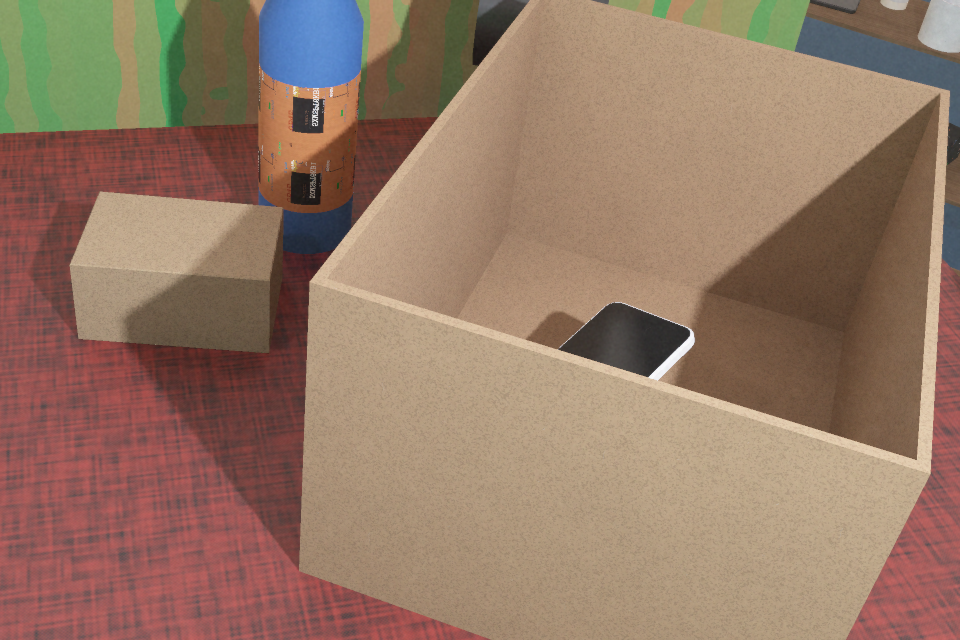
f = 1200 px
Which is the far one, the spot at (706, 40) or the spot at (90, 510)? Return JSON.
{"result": "spot at (706, 40)"}
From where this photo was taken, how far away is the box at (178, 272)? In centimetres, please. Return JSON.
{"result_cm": 82.3}
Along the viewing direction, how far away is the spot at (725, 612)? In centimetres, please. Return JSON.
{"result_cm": 62.5}
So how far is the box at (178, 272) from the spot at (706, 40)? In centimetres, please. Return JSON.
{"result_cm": 40.8}
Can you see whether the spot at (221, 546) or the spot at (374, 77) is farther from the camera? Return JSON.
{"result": "spot at (374, 77)"}
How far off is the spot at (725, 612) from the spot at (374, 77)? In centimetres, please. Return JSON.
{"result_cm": 71.5}
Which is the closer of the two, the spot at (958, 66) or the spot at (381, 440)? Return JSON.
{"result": "spot at (381, 440)"}
